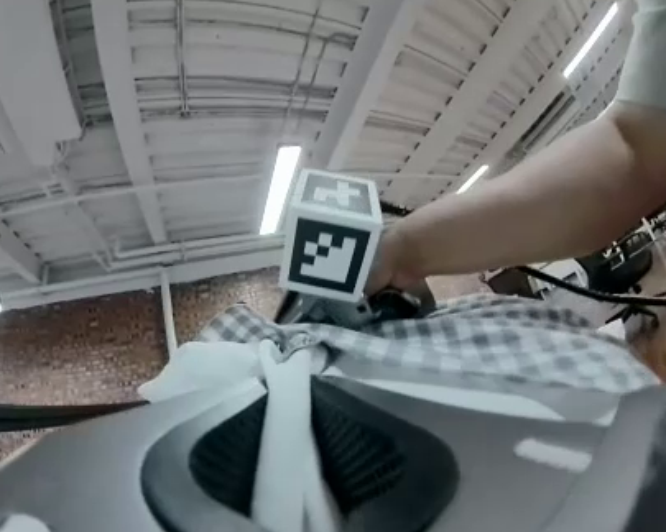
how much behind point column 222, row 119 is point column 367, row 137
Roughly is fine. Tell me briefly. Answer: Around 1.0 m, I think.
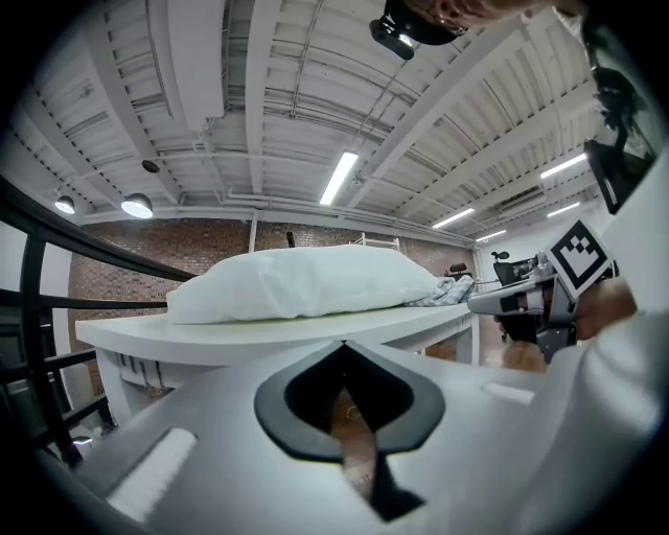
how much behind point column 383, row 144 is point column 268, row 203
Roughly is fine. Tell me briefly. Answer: Around 0.8 m, I think.
